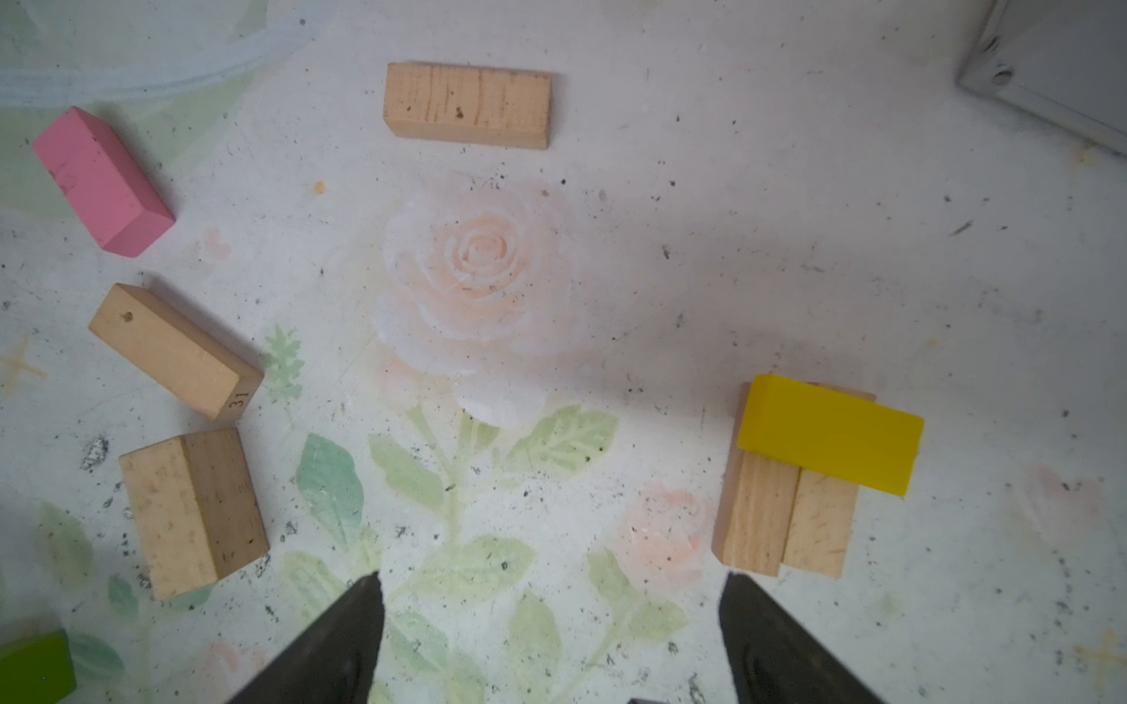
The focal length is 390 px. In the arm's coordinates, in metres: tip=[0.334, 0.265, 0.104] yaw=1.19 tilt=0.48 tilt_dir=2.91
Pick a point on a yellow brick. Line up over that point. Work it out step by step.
Yellow brick: at (832, 433)
Where the gripper would land: (564, 488)
Gap right in the image ≈ 0.106 m
Gap up in the image ≈ 0.028 m
Image right, in the arm's axes = (cos(yaw), sin(yaw)) = (cos(1.19), sin(1.19)) = (0.372, 0.928)
Image up, in the arm's axes = (-sin(yaw), cos(yaw)) = (-0.928, 0.372)
Move = gap right × image right + gap up × image up = 0.106 × (0.372, 0.928) + 0.028 × (-0.928, 0.372) = (0.013, 0.109) m
Goal = tip + move = (0.334, 0.265) + (0.013, 0.109) = (0.347, 0.374) m
Length of the move = √(0.013² + 0.109²) = 0.110 m
Lined up before moving (within 0.02 m)? 0.110 ≥ 0.02, so no
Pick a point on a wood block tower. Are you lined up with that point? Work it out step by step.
Wood block tower: at (756, 512)
Where the gripper would land: (564, 488)
Gap right in the image ≈ 0.083 m
Gap up in the image ≈ -0.005 m
Image right, in the arm's axes = (cos(yaw), sin(yaw)) = (cos(1.19), sin(1.19)) = (0.372, 0.928)
Image up, in the arm's axes = (-sin(yaw), cos(yaw)) = (-0.928, 0.372)
Move = gap right × image right + gap up × image up = 0.083 × (0.372, 0.928) + (-0.005) × (-0.928, 0.372) = (0.036, 0.075) m
Goal = tip + move = (0.334, 0.265) + (0.036, 0.075) = (0.370, 0.340) m
Length of the move = √(0.036² + 0.075²) = 0.083 m
Lined up (within 0.02 m)? 0.083 ≥ 0.02, so no
